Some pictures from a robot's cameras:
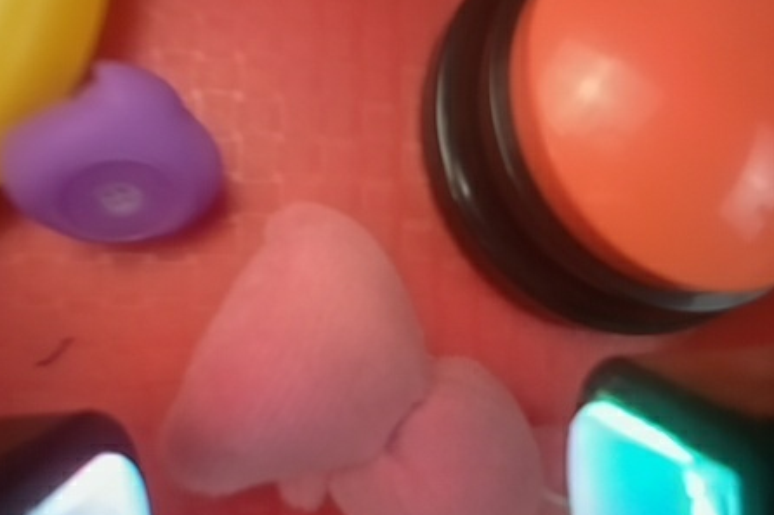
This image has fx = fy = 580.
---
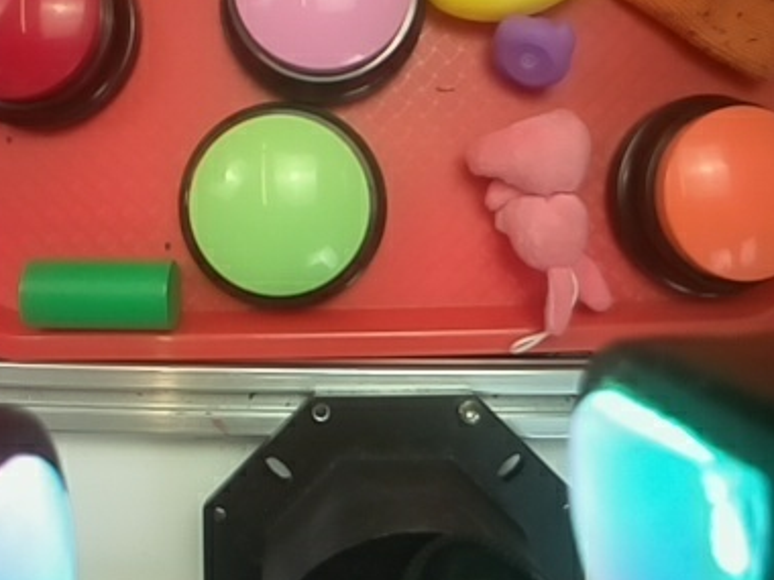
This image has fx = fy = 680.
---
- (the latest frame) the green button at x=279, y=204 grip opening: 8.1 centimeters
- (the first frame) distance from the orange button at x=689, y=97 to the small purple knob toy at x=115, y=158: 9.3 centimeters
